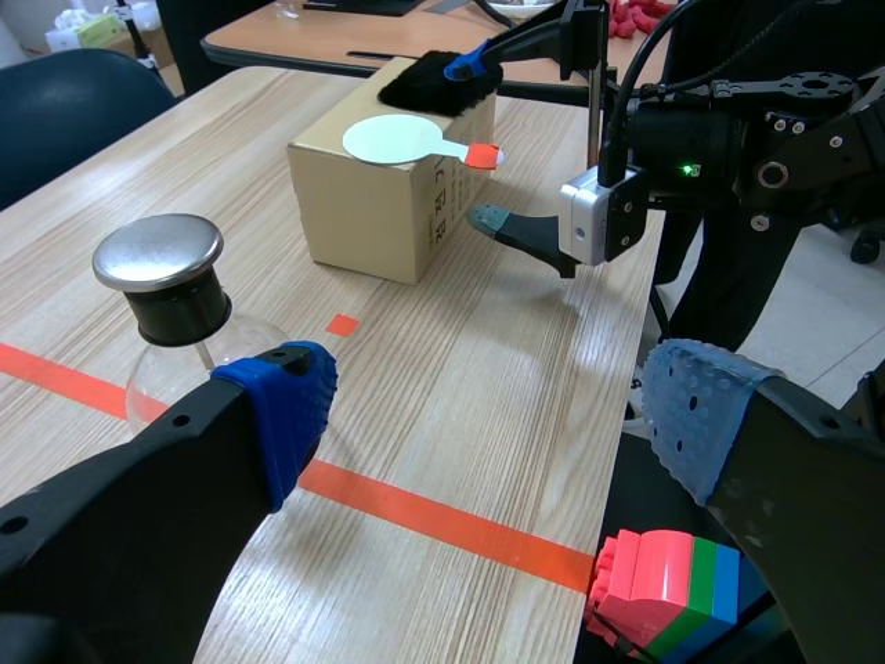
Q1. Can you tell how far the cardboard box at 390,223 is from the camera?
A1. about 39.0 cm

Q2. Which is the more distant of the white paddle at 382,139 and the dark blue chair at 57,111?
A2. the dark blue chair

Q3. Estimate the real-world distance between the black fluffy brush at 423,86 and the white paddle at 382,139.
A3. about 7.1 cm

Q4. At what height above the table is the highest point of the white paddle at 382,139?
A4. about 10.5 cm

